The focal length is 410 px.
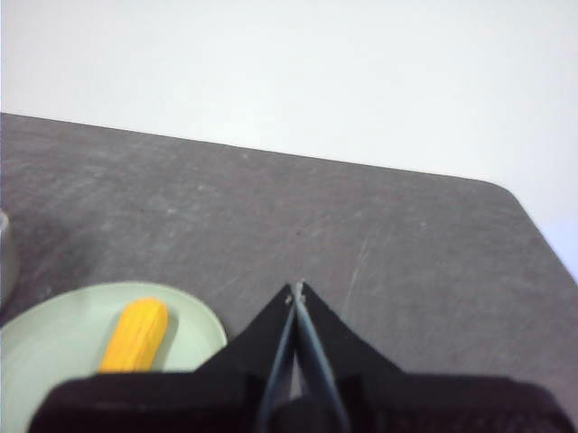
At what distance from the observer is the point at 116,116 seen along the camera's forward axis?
0.818m

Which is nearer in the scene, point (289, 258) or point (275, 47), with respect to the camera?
point (289, 258)

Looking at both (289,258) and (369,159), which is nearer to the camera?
(289,258)

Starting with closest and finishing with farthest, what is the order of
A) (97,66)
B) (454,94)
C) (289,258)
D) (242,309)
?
(242,309) < (289,258) < (454,94) < (97,66)

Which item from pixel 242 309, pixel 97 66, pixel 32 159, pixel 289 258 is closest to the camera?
pixel 242 309

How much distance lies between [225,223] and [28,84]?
0.558m

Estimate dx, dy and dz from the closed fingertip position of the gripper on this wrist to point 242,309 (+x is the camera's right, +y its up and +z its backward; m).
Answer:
(-0.057, -0.074, -0.297)

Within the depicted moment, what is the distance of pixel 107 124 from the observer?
0.828m

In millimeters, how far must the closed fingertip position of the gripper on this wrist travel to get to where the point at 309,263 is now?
378

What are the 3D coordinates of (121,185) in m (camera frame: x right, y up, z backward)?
(-0.269, 0.046, -0.629)

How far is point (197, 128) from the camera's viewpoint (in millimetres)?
812

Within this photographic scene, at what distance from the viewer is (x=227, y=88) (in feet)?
2.517

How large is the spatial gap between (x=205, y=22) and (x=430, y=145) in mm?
466

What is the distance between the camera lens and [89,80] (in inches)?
31.01

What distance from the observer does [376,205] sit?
2.166 feet

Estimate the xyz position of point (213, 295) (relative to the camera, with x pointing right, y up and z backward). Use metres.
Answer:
(-0.090, -0.088, -0.445)

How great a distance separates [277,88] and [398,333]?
509 millimetres

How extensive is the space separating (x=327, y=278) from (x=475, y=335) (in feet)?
0.557

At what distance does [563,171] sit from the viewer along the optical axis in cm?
77.6

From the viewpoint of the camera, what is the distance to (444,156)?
0.783 m

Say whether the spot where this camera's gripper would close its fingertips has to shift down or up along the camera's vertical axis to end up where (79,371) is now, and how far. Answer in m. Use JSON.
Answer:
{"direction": "down", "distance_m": 0.106}

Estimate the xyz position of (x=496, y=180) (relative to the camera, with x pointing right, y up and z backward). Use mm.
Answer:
(389, 67, -796)

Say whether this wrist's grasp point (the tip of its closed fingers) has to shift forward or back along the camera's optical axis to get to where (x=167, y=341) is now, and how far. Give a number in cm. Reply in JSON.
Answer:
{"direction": "forward", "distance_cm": 24.8}

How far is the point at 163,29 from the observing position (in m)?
0.728

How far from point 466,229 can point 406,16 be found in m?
0.360

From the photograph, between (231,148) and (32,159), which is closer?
(32,159)

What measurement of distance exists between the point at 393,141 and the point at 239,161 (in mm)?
295
